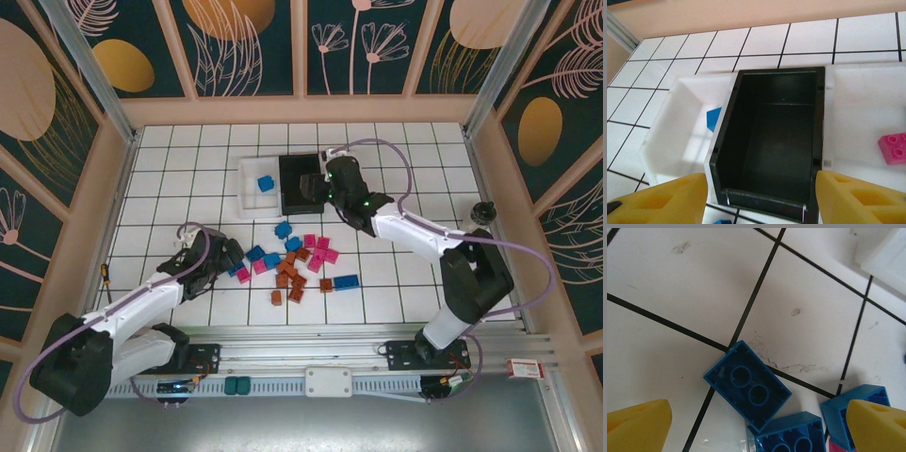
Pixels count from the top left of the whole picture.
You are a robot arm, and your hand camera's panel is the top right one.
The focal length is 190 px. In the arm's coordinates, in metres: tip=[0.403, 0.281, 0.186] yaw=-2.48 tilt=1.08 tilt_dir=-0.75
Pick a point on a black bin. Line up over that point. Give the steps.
Black bin: pixel (771, 140)
Spot straight below the gripper: (797, 210)
Gap right in the picture ≈ -0.031 m
Gap up in the picture ≈ 0.102 m
Picture right, in the arm's axes = (cos(yaw), sin(yaw)) = (cos(-2.48), sin(-2.48)) = (-0.789, -0.614)
Picture up, in the arm's axes = (-sin(yaw), cos(yaw)) = (0.614, -0.789)
Move = gap right × picture right + gap up × picture up = -0.031 × (-0.789, -0.614) + 0.102 × (0.614, -0.789) = (0.087, -0.061) m
Goal = tip + move = (0.403, 0.281) + (0.087, -0.061) = (0.490, 0.220) m
Distance to move = √(0.087² + (-0.061)²) = 0.106 m
Lined up before moving (within 0.02 m)? 0.106 ≥ 0.02, so no
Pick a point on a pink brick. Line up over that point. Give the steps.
Pink brick: pixel (893, 148)
Spot straight below the gripper: (797, 210)
Gap right in the picture ≈ 0.118 m
Gap up in the picture ≈ 0.062 m
Picture right, in the arm's axes = (cos(yaw), sin(yaw)) = (cos(-2.48), sin(-2.48)) = (-0.789, -0.614)
Picture up, in the arm's axes = (-sin(yaw), cos(yaw)) = (0.614, -0.789)
Move = gap right × picture right + gap up × picture up = 0.118 × (-0.789, -0.614) + 0.062 × (0.614, -0.789) = (-0.055, -0.121) m
Goal = tip + move = (0.403, 0.281) + (-0.055, -0.121) = (0.348, 0.160) m
Distance to move = √((-0.055)² + (-0.121)²) = 0.133 m
Lined up before moving (within 0.02 m)? 0.133 ≥ 0.02, so no
